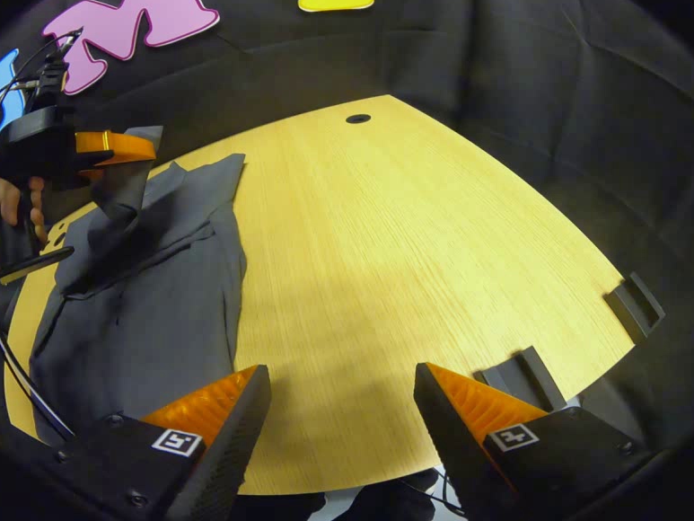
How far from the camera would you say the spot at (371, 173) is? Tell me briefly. I'd estimate 16.4 inches.
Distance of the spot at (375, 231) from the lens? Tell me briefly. I'd say 13.3 inches.
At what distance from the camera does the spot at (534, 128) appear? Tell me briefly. I'd estimate 19.1 inches.
